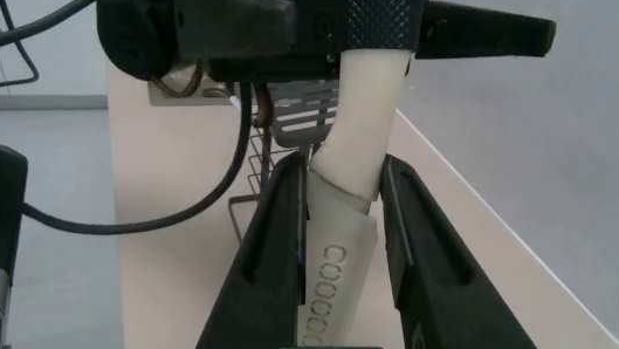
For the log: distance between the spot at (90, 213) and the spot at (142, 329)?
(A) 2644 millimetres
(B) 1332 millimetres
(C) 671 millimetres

B

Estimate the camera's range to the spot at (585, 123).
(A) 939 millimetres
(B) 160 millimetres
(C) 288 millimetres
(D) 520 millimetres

D

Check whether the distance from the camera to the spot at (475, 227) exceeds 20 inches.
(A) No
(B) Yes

B

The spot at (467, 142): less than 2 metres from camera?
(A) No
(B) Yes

B

